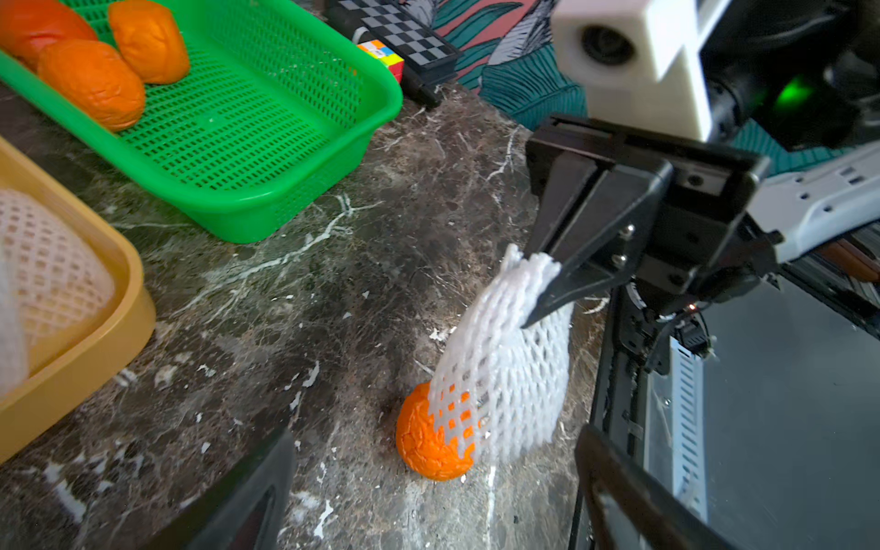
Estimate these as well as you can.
How far is the orange at (429, 442) from the end effector fingertips? A rough figure will do. 13 cm.
